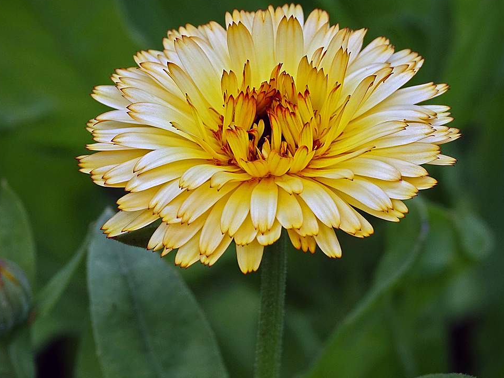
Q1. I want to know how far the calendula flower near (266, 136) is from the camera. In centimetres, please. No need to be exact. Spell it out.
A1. Seventeen centimetres.

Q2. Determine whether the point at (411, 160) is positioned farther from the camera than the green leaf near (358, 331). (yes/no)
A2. No.

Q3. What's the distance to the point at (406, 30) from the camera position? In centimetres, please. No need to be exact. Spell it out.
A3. Twenty-eight centimetres.

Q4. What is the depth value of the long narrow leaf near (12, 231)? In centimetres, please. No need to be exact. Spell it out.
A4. Twenty-one centimetres.

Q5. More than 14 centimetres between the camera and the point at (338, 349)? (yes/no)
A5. Yes.

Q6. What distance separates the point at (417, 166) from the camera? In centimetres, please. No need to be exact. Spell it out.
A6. Sixteen centimetres.

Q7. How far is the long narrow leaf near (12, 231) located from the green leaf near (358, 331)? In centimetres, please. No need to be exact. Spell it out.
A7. Eight centimetres.

